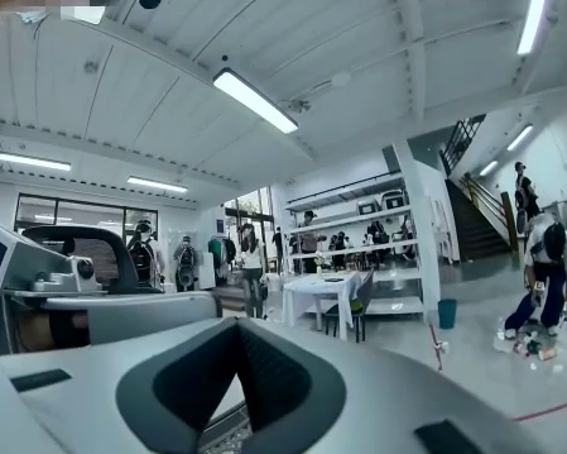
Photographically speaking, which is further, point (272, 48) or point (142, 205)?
point (142, 205)

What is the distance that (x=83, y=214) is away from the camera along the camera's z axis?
2.531 meters

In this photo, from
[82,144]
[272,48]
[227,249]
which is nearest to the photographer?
[272,48]

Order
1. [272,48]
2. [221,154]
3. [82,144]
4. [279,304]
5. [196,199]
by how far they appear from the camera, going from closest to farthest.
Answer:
[272,48] < [82,144] < [221,154] < [279,304] < [196,199]

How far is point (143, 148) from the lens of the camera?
6.759 feet

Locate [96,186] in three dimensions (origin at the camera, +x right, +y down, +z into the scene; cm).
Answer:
(-365.0, -78.9, 258.7)

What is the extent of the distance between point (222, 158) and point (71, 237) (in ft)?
9.457

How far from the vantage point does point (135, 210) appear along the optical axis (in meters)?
3.485

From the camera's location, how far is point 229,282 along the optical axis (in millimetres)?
4784

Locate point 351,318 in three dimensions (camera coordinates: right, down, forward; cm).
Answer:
(54.8, 70.1, 142.8)

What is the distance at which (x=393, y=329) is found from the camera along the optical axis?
5.983 feet

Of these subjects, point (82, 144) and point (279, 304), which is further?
point (279, 304)

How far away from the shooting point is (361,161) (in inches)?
244.16

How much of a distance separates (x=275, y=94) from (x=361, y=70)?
0.930m

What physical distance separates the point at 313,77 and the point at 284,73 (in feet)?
1.024

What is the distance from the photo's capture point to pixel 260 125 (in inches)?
82.71

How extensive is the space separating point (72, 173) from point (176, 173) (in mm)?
2029

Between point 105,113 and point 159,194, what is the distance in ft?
8.536

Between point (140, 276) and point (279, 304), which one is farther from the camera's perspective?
point (279, 304)

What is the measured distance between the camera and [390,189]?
2492mm

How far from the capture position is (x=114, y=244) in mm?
312

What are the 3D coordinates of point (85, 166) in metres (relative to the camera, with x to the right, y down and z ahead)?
(-3.133, -0.976, 1.937)

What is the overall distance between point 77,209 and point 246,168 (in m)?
3.597
